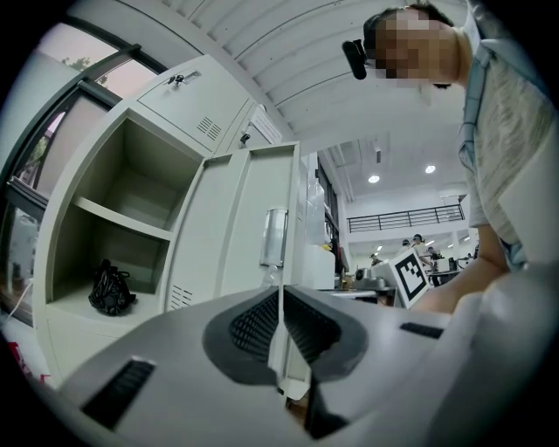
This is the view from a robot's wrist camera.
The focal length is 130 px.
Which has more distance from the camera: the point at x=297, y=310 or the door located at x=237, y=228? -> the door located at x=237, y=228
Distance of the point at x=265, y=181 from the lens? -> Roughly 23.3 centimeters.
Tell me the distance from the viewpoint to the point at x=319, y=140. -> That's 141.3 centimeters.
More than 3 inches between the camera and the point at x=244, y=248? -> yes
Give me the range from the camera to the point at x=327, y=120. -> The depth is 133.5 centimeters.
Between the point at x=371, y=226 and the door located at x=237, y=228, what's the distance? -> It's about 620.6 centimeters.
